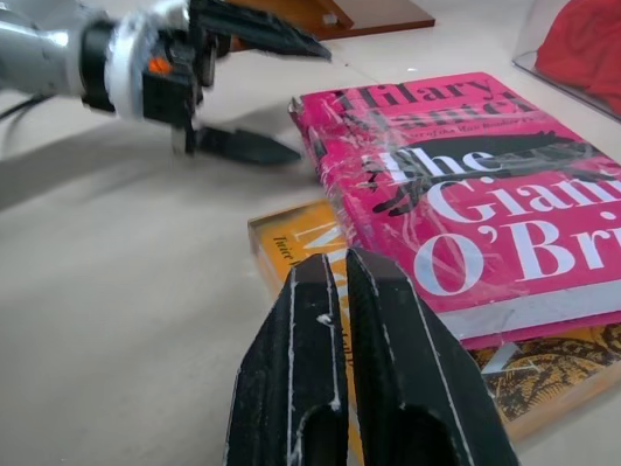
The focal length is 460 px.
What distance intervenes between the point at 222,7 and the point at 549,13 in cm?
32.2

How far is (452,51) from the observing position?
1.572ft

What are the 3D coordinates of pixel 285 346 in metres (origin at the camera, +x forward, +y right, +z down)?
(0.066, -0.004, 0.016)

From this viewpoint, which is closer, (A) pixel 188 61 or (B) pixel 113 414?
(B) pixel 113 414

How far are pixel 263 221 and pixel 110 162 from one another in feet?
0.499

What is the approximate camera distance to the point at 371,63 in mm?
459

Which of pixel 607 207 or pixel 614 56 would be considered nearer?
pixel 607 207

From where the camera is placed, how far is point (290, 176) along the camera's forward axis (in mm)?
335

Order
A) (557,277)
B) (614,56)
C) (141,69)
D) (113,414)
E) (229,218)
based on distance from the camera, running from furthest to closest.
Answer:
(614,56) → (229,218) → (141,69) → (113,414) → (557,277)

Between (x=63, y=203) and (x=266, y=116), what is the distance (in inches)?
6.90

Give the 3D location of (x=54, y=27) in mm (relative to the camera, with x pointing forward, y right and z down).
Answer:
(250, -148, -118)

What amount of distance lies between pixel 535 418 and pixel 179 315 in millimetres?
179

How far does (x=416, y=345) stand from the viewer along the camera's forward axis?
0.066m

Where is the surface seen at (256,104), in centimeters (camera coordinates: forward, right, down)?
(40.0, -4.8, -11.4)

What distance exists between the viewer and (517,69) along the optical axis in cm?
45.5

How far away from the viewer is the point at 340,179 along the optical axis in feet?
0.844

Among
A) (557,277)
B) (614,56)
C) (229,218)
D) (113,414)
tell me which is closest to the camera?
(557,277)

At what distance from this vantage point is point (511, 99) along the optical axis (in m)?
0.324

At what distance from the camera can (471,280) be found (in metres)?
0.190

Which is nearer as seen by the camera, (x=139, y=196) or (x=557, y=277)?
(x=557, y=277)

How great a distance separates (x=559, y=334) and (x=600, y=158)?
0.110m

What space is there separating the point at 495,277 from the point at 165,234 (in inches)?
7.78

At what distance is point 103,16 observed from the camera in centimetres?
26.6
